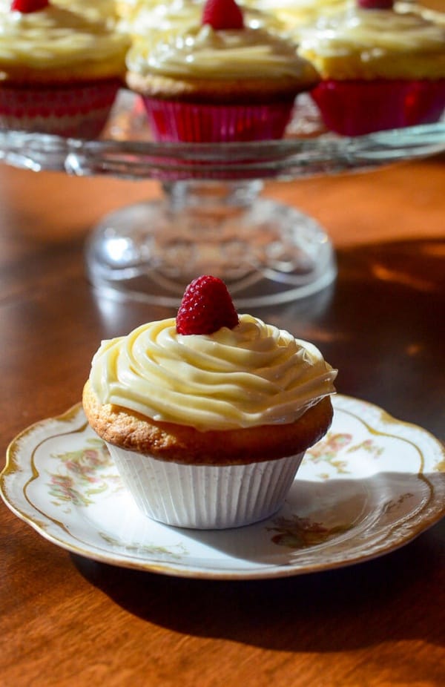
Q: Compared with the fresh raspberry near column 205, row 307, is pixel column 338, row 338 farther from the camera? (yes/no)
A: yes
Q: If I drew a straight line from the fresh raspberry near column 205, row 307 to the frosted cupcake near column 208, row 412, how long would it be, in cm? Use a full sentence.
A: Between the fresh raspberry near column 205, row 307 and the frosted cupcake near column 208, row 412, the distance is 4 cm.
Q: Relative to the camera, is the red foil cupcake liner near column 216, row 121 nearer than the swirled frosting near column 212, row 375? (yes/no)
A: no
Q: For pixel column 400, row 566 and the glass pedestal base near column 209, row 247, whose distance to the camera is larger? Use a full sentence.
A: Seen from the camera, of pixel column 400, row 566 and the glass pedestal base near column 209, row 247 the further one is the glass pedestal base near column 209, row 247.
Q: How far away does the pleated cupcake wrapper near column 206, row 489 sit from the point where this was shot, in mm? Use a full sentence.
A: The estimated depth of the pleated cupcake wrapper near column 206, row 489 from the camera is 443 mm.
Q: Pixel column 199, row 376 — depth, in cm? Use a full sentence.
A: Measured from the camera, pixel column 199, row 376 is 44 cm away.
